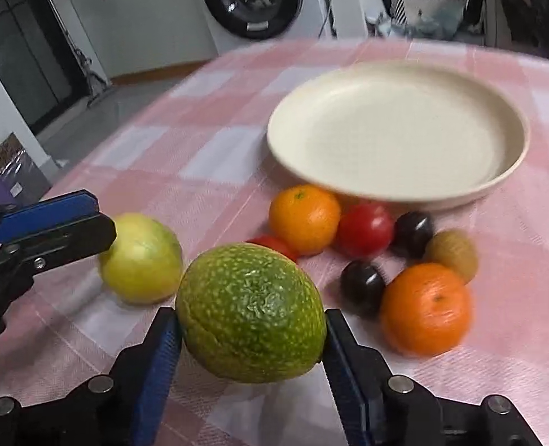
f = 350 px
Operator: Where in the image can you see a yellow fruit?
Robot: (141, 259)
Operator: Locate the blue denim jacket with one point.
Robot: no blue denim jacket visible
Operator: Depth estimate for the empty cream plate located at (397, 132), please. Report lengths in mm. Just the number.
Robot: 225
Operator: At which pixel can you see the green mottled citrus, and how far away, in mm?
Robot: (251, 313), 96mm
